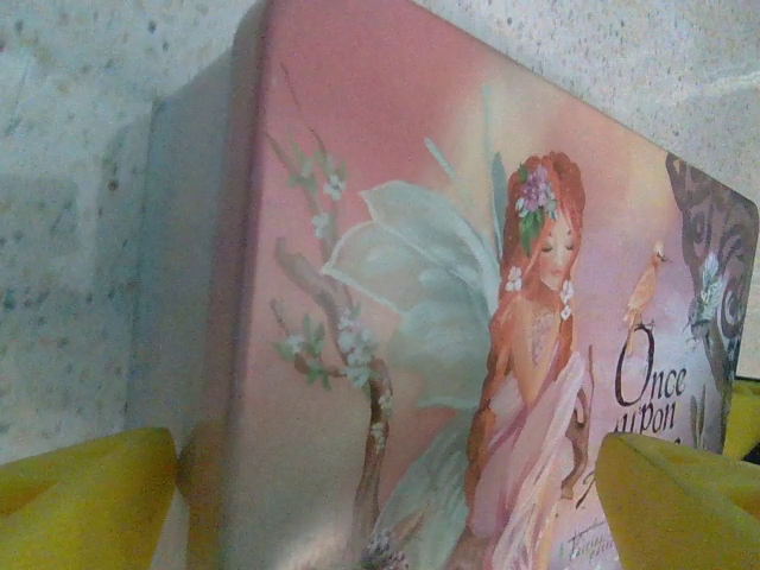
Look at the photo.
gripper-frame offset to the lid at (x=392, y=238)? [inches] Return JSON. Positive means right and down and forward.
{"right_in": 0.0, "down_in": -1.7, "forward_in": 0.4}
